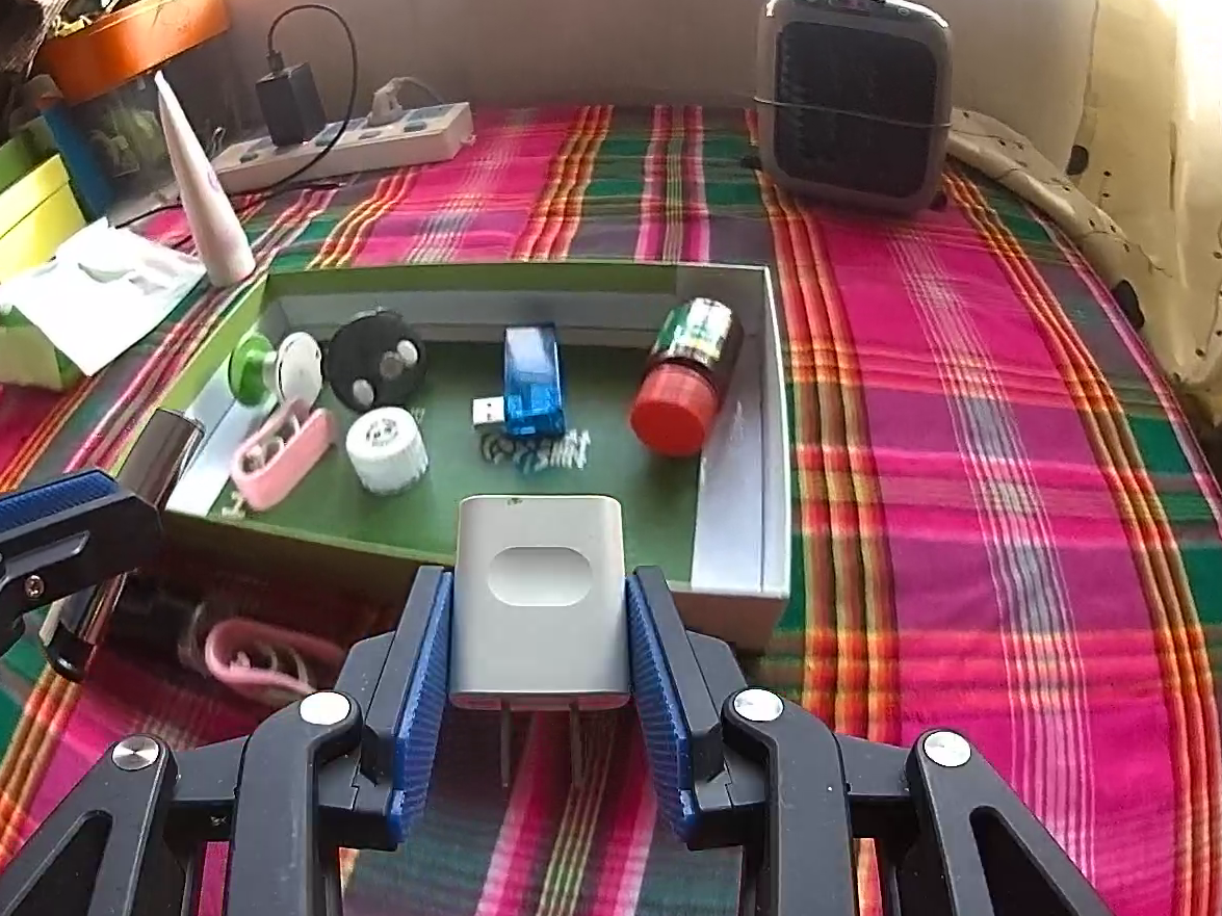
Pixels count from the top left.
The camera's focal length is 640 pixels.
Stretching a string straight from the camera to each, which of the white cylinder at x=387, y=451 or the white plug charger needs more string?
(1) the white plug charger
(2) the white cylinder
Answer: (2)
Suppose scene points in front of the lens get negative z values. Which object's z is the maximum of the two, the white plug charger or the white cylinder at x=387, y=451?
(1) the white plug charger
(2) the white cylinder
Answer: (1)
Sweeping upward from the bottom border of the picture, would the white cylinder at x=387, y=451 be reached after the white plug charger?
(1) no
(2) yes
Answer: (2)
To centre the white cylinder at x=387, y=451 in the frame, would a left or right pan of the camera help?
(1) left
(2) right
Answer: (1)
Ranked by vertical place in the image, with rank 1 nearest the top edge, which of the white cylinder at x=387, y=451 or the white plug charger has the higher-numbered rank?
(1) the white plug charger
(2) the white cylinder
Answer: (1)
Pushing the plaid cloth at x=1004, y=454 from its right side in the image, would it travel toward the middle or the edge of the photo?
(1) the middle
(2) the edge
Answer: (1)
